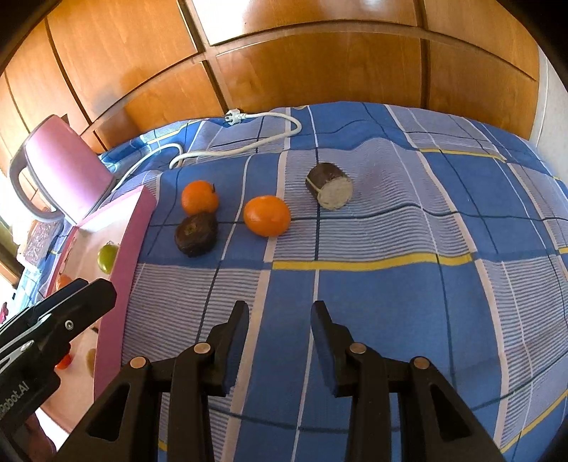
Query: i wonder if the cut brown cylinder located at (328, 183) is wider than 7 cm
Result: Nope
